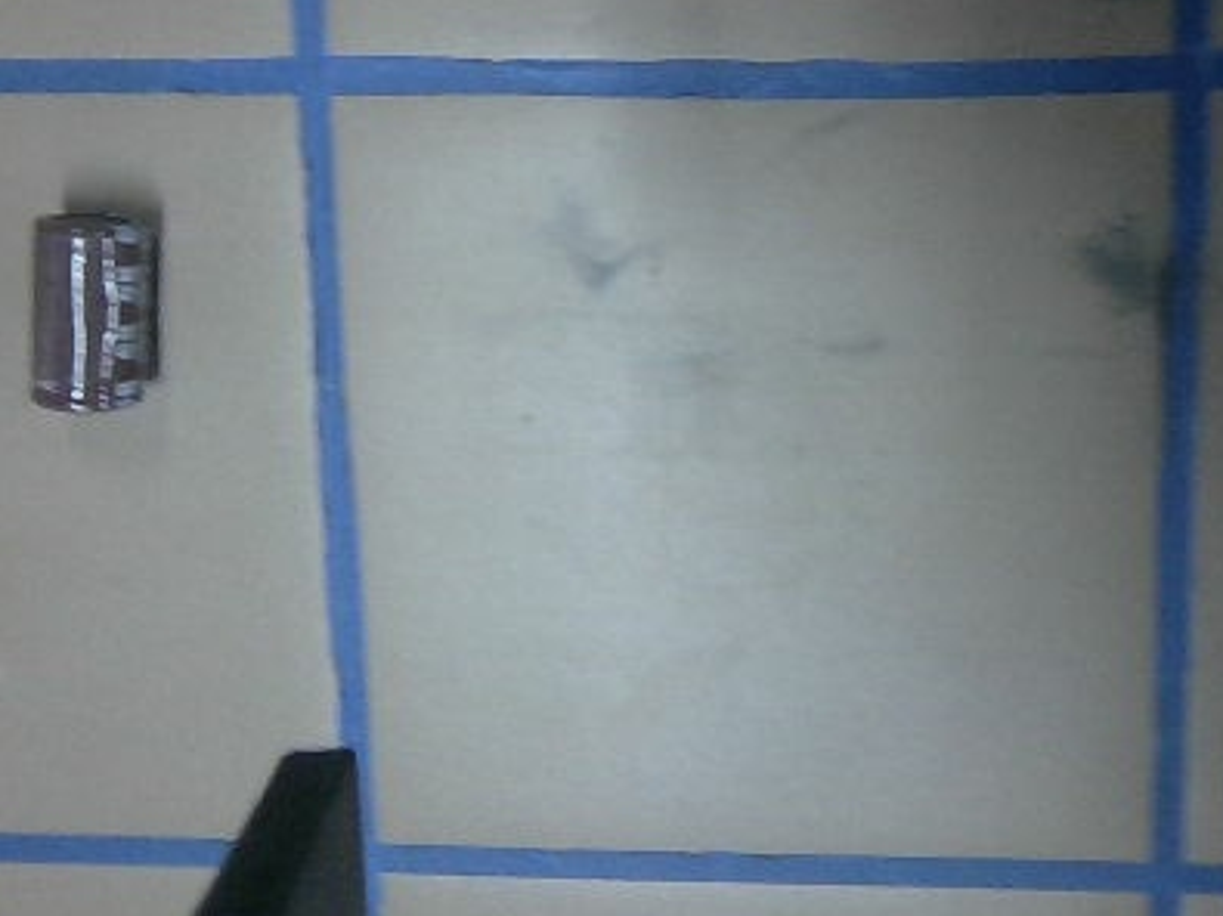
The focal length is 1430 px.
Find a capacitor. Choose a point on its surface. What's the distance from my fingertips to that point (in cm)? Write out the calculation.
Where the fingertips would meet: pixel (784, 775), depth ≈ 16.0 cm
Capacitor: pixel (91, 258), depth ≈ 39.1 cm
Ahead = object depth - fingertip depth = 39.1 - 16.0 = 23.1 cm
Right of the fingertips ≈ -17.2 cm
Down from the fingertips ≈ -5.7 cm
Total distance = √(ahead² + right² + down²) = √(23.1² + (-17.2)² + (-5.7)²) = 29.4 cm
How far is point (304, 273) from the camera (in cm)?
41.3
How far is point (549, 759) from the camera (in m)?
0.432
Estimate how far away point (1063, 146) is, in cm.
39.4
